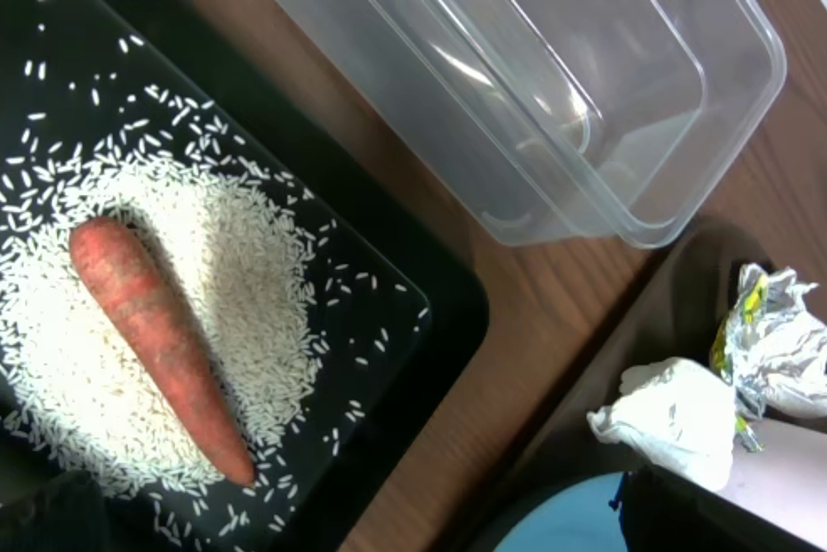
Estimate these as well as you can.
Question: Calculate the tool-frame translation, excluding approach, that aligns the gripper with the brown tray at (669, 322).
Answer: 19.5 centimeters right; 8.8 centimeters down.

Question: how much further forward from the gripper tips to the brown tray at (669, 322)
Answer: Approx. 23.0 centimeters.

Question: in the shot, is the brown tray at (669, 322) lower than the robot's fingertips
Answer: No.

